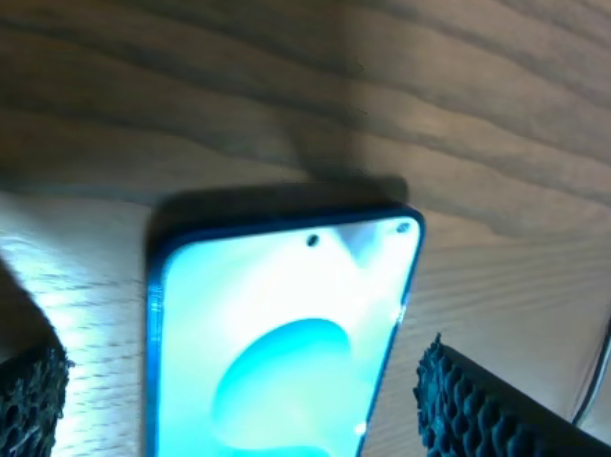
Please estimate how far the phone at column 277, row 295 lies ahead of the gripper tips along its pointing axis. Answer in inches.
0.6 in
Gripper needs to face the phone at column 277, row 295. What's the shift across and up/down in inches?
Right by 0.4 in; up by 0.3 in
